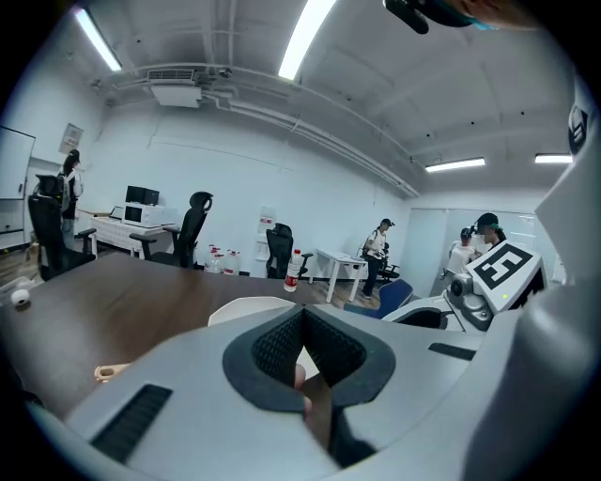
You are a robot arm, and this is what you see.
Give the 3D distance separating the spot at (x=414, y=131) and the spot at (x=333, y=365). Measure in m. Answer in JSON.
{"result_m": 4.45}

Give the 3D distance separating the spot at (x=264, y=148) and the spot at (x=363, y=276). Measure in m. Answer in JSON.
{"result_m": 3.91}

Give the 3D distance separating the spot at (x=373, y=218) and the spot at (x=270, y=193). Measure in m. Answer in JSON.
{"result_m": 2.74}

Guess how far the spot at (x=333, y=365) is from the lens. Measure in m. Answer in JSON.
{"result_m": 0.07}

